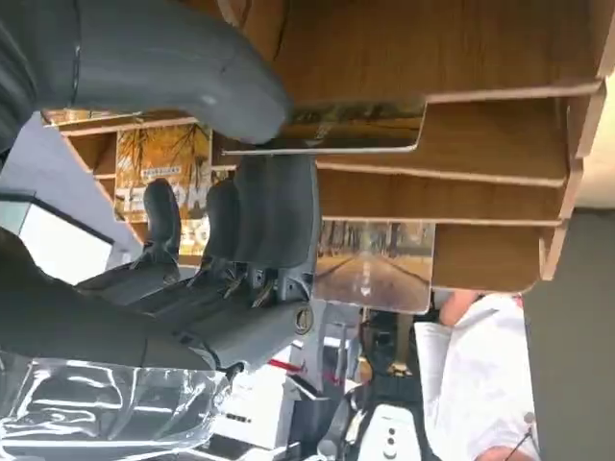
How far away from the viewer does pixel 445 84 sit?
0.439 feet

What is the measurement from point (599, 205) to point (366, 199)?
12.05 inches

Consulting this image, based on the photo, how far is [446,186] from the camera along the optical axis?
0.558 ft

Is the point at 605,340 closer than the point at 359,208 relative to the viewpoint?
No

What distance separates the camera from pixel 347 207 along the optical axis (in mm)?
176

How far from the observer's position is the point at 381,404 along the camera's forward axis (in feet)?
6.40

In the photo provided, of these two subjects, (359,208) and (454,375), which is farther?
(454,375)

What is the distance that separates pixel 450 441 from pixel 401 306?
101.2cm

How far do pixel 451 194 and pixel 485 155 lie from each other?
2.2 centimetres

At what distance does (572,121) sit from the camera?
14.1 centimetres

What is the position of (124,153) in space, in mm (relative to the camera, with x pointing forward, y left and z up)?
(191, 87, 37)

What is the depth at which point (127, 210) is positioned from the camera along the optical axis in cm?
18.6

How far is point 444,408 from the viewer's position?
1.05 metres

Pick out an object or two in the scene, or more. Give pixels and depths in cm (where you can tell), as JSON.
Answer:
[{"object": "rack", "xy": [487, 158], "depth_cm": 15.0}, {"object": "autumn-picture card", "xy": [342, 127]}]

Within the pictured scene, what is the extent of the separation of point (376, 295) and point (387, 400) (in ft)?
6.56

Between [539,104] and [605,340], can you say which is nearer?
[539,104]

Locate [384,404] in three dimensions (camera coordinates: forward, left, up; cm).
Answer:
(194.8, -35.6, -81.2)

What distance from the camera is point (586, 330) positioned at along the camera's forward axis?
0.31 meters
